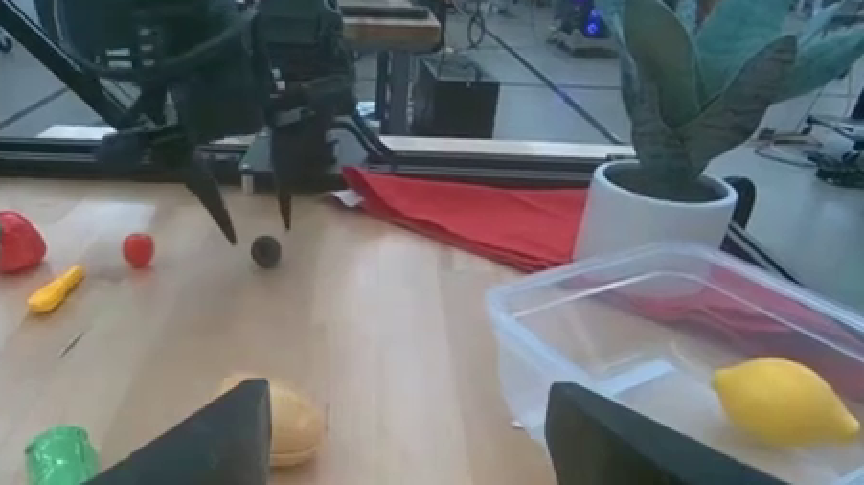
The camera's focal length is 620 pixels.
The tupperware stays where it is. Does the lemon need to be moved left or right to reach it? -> Left
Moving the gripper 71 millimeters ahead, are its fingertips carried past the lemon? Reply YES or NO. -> NO
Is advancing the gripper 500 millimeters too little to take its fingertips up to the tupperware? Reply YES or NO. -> NO
